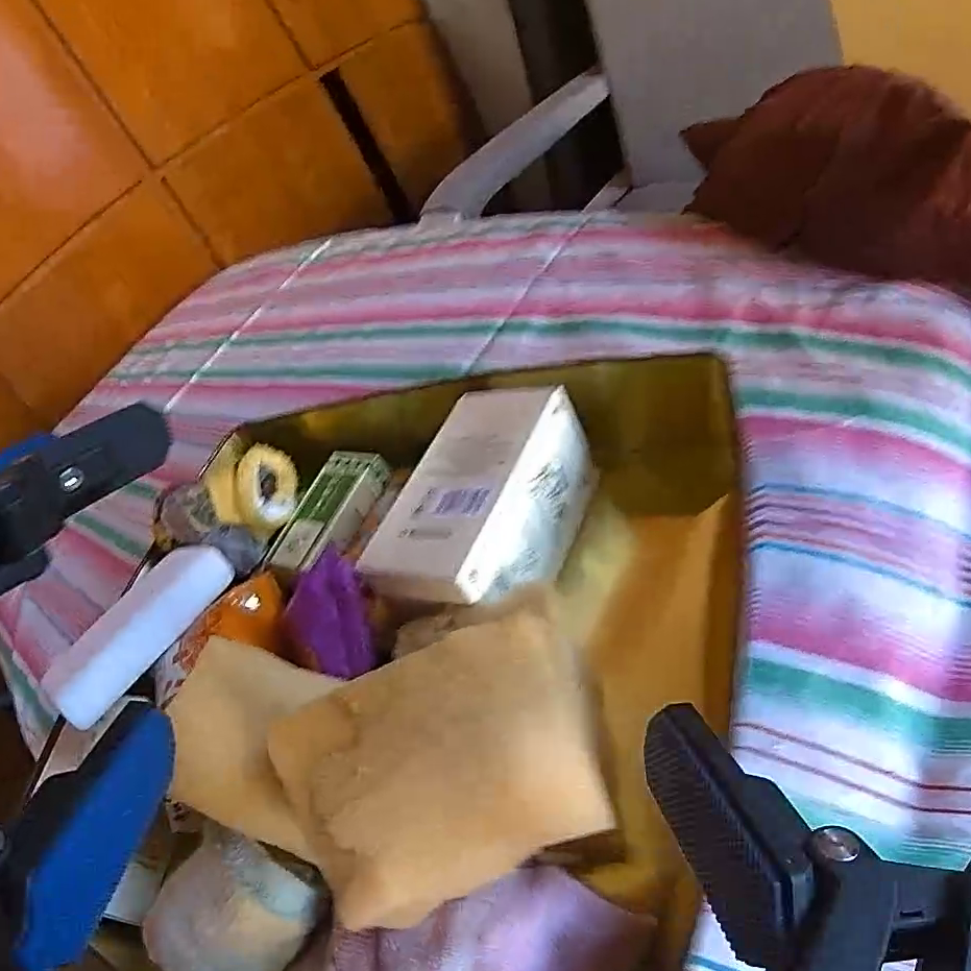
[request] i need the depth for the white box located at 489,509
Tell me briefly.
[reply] I'd say 8.5 in.
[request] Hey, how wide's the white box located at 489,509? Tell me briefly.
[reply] Probably around 2.7 in.
